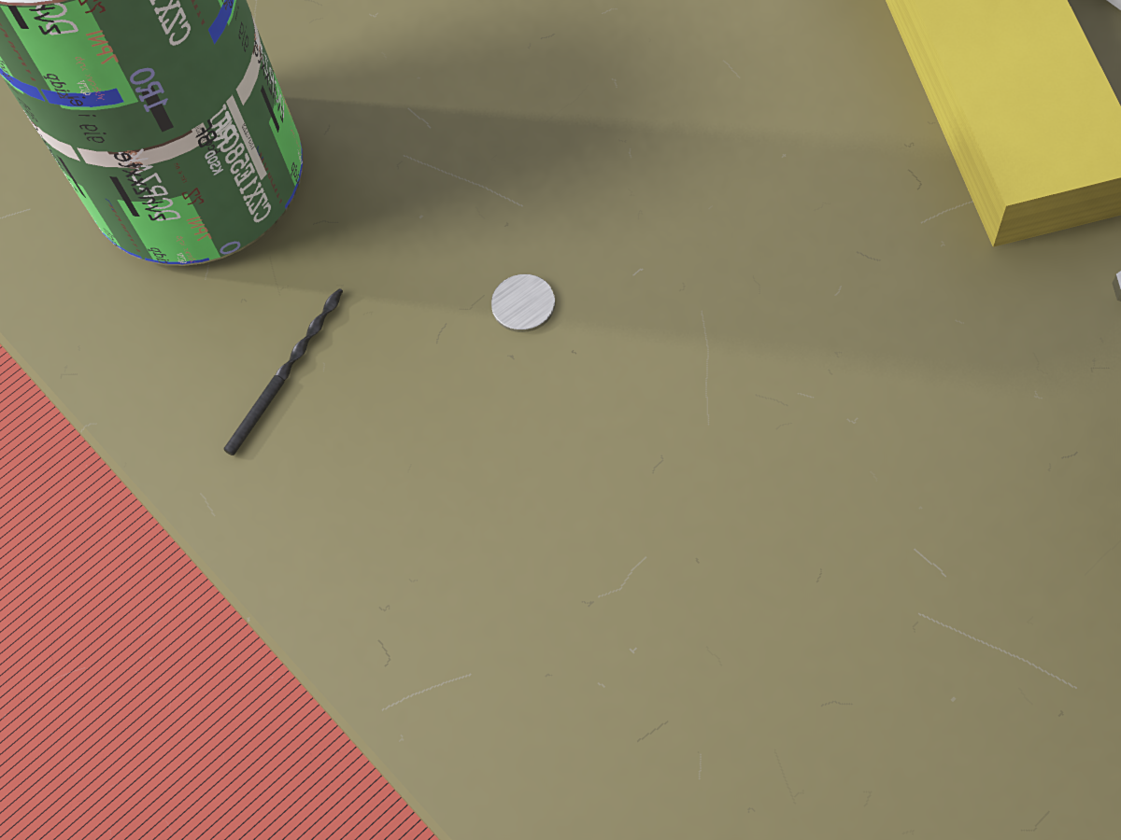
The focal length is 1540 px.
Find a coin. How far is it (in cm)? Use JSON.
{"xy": [523, 302], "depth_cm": 43.9}
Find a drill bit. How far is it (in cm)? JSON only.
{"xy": [279, 378], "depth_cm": 43.3}
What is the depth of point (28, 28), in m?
0.357
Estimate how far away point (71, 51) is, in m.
0.365
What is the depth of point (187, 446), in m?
0.430
